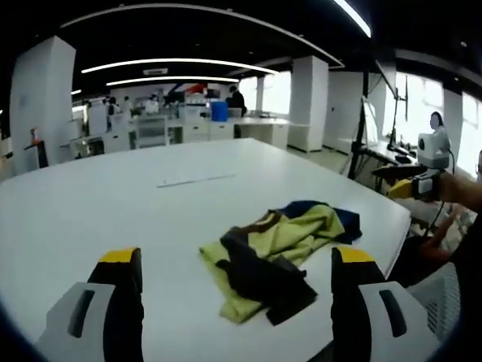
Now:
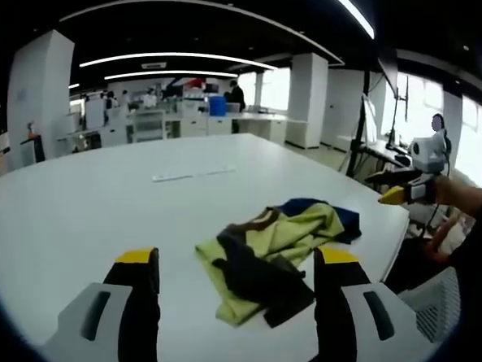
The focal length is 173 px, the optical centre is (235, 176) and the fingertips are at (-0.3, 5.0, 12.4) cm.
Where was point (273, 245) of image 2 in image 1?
[275, 246]
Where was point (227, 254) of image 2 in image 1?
[230, 255]
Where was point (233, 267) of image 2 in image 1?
[236, 267]
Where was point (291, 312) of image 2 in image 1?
[293, 311]
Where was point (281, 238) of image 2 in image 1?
[282, 239]
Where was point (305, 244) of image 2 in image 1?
[306, 245]
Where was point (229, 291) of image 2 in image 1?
[232, 291]
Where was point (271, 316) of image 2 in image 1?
[274, 314]
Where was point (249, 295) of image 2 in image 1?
[252, 294]
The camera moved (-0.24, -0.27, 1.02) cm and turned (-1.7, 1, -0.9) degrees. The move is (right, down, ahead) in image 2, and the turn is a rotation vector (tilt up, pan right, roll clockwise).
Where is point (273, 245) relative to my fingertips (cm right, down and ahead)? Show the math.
Same point in image 1: (275, 246)
Lens distortion: small
With the camera's turn undone = (275, 246) rotated by (1.7, -1, 0.9) degrees = (270, 240)
Parallax in y = 240 - 245 = -5 px, too small to triangulate
Depth by eye ≈ 28.5 cm
Right of the camera ≈ 6.7 cm
Down from the camera ≈ 12.3 cm
Offset = (right, down, depth) - fingertips = (6.7, 12.3, 28.5) - (-0.3, 5.0, 12.4) = (7.0, 7.3, 16.1) cm
Would the fingertips close on that exact spot? no
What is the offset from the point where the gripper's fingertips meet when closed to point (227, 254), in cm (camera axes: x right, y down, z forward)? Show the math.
Same point in image 1: (230, 255)
Lens distortion: small
With the camera's turn undone = (230, 255) rotated by (1.7, -1, 0.9) degrees = (226, 249)
Parallax in y = 249 - 254 = -5 px, too small to triangulate
Depth by eye ≈ 25.9 cm
Right of the camera ≈ -1.4 cm
Down from the camera ≈ 12.6 cm
Offset = (right, down, depth) - fingertips = (-1.4, 12.6, 25.9) - (-0.3, 5.0, 12.4) = (-1.1, 7.6, 13.5) cm
Would the fingertips close on that exact spot? no
